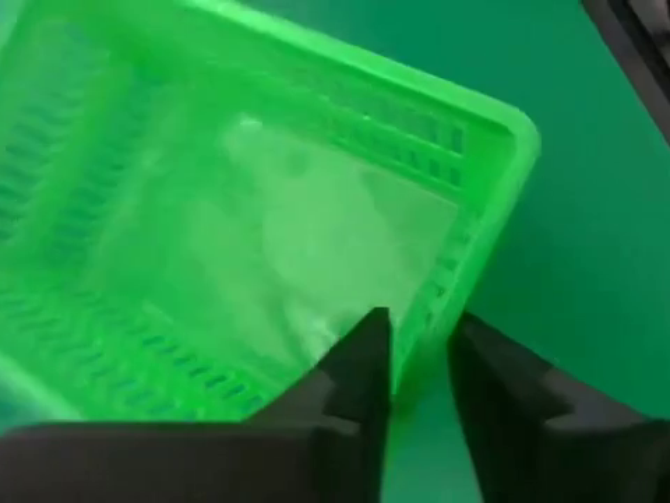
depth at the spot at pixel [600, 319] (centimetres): 13.8
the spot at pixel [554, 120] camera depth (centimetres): 14.9
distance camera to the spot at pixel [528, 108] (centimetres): 15.2
